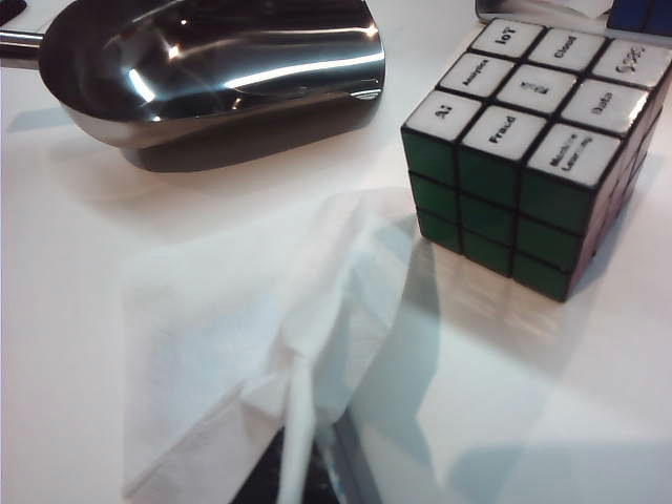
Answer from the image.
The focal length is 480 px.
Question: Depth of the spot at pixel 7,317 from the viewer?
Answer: 230 millimetres.

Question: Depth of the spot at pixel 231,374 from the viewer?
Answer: 178 millimetres.

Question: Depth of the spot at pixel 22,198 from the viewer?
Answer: 280 millimetres.

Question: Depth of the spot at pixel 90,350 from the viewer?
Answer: 207 millimetres.

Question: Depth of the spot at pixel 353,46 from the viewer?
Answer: 255 millimetres.

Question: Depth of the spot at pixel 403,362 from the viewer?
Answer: 167 millimetres.

